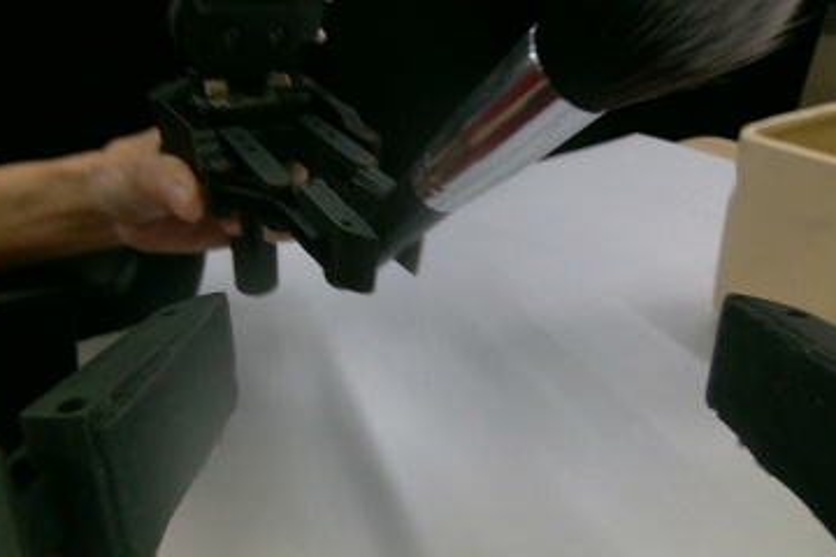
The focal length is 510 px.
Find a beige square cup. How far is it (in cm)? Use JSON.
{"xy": [820, 233], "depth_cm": 20.6}
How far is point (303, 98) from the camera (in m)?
0.221
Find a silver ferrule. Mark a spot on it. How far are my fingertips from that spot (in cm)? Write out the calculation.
Where the fingertips would meet: at (464, 307), depth ~ 11.2 cm
Silver ferrule: at (516, 121), depth ~ 10.1 cm
Ahead = object depth - fingertip depth = 10.1 - 11.2 = -1.1 cm
Right of the fingertips ~ 1.0 cm
Down from the fingertips ~ -3.8 cm
Straight-line distance = sqrt(ahead**2 + right**2 + down**2) = sqrt((-1.1)**2 + 1.0**2 + (-3.8)**2) = 4.1 cm
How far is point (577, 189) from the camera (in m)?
0.478
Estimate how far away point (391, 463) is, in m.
0.236
